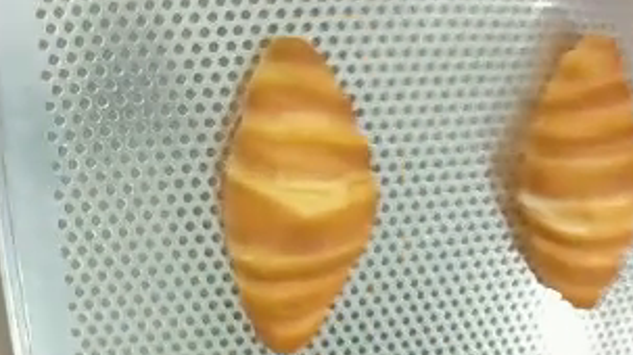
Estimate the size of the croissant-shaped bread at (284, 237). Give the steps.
Physical size: about 12.1 cm
Opposite edges: (256, 330), (333, 76)
Apparent size = sqrt((333 - 256)^2 + (330 - 76)^2) = 265 px
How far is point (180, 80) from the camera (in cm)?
34.3
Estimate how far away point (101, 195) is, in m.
0.350
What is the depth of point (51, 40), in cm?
32.6
